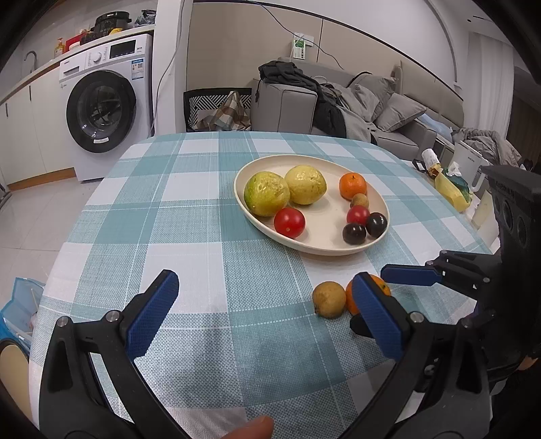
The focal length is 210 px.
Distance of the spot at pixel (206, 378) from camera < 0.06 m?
No.
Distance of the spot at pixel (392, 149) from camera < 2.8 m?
Yes.
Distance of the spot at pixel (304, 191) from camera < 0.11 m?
No.
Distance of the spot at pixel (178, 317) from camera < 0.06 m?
No.
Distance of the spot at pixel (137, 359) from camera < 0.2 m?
Yes.
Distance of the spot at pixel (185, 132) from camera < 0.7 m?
No.
